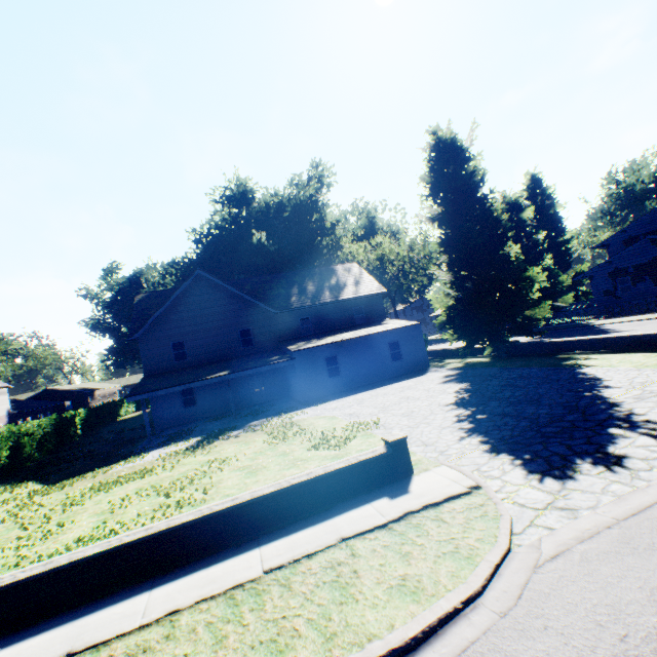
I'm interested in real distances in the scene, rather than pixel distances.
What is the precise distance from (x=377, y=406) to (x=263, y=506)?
9.86 meters

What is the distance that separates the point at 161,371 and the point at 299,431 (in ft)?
49.6

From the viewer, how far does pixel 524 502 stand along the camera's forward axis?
559cm

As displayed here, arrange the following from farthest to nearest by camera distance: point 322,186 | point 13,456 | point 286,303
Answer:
point 322,186
point 286,303
point 13,456

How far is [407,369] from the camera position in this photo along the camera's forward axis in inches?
967

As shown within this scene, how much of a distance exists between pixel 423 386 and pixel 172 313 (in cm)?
1887

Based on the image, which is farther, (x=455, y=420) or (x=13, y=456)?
(x=13, y=456)

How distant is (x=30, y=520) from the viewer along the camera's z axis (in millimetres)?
10320

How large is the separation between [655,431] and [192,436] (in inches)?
739

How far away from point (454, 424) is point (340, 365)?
13.0 metres

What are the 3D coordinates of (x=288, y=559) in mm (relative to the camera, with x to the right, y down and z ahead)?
(-645, 3777, 5359)

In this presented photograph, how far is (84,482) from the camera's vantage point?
13477 mm

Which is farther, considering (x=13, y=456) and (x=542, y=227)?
(x=542, y=227)

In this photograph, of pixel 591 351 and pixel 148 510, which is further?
pixel 591 351

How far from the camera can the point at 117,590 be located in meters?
5.55

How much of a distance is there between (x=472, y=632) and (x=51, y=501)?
14.6m

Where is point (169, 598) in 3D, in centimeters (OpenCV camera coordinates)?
(-244, 416, 505)

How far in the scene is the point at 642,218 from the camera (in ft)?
121

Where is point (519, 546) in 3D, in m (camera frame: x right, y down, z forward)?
(2.70, 3.07, 4.63)

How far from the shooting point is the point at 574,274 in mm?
55156

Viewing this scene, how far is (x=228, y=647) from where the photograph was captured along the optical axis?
12.9 feet

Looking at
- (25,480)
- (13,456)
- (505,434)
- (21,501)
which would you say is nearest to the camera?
(505,434)

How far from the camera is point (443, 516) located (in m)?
5.58
